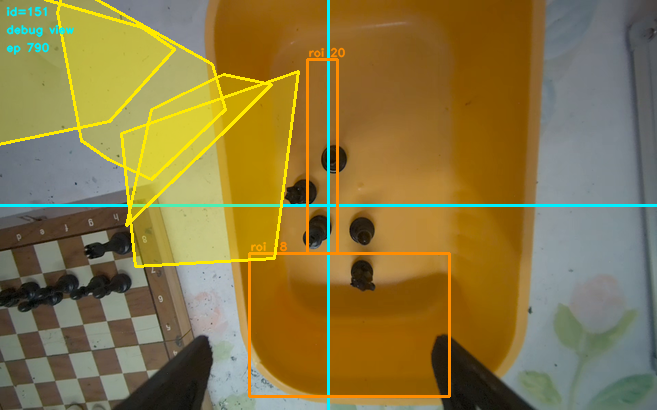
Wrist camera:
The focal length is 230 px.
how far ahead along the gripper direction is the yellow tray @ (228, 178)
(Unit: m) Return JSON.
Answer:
{"result_m": 0.064}
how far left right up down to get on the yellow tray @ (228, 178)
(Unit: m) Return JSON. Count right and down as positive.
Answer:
{"right_m": -0.052, "down_m": -0.047}
